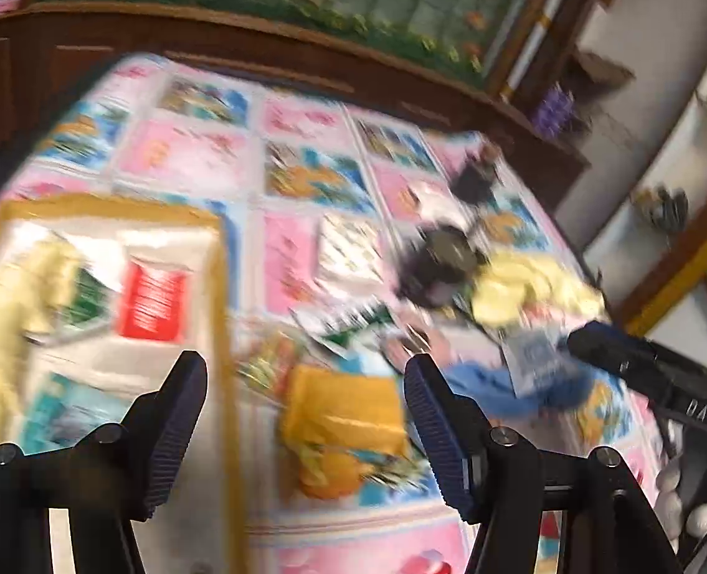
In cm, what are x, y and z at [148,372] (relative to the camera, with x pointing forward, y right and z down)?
(19.2, -11.4, 5.0)

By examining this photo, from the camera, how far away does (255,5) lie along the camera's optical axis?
97.7 centimetres

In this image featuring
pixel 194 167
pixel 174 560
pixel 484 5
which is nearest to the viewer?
pixel 174 560

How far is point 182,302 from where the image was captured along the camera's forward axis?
0.695ft

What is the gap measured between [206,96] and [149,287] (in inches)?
15.23

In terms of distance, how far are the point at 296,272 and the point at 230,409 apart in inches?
6.26

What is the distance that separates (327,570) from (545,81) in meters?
1.77

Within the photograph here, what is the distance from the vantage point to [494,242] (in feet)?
1.62

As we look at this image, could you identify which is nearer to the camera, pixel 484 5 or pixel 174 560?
pixel 174 560

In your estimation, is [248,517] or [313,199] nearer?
[248,517]

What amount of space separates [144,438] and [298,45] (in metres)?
1.28

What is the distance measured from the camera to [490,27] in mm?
1195

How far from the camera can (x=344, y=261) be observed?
0.31 meters

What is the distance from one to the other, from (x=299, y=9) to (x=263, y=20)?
0.13 metres

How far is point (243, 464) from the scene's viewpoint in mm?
200

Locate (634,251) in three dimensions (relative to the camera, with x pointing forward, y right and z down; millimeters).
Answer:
(1226, 1128, -120)

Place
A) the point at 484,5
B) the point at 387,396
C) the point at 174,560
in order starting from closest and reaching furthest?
the point at 174,560, the point at 387,396, the point at 484,5

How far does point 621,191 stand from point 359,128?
4.727 ft

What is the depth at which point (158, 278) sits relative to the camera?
21.5 centimetres

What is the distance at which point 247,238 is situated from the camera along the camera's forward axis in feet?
1.05

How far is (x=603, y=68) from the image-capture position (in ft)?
4.02

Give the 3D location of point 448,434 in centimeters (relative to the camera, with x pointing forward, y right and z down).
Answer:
(8.3, 2.3, 3.4)

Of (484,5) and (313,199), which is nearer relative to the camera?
(313,199)
